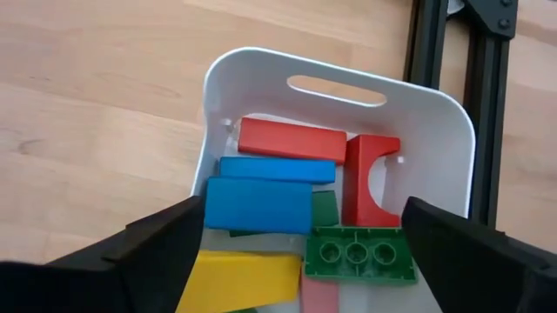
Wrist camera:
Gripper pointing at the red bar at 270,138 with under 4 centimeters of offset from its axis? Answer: yes
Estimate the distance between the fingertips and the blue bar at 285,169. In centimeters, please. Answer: 8
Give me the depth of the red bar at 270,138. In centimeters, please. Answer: 20
